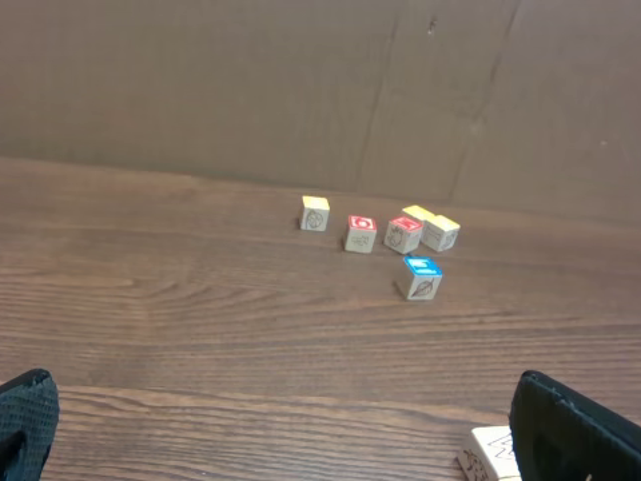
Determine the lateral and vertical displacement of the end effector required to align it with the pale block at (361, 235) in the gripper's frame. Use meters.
0.091 m to the right, 0.131 m down
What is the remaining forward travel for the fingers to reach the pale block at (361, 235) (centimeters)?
35.8 cm
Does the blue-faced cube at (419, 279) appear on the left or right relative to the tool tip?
right
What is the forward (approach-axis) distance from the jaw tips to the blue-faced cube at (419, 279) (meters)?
0.280 m
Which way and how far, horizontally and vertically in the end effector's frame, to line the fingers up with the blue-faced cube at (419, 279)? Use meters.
0.134 m to the right, 0.140 m down
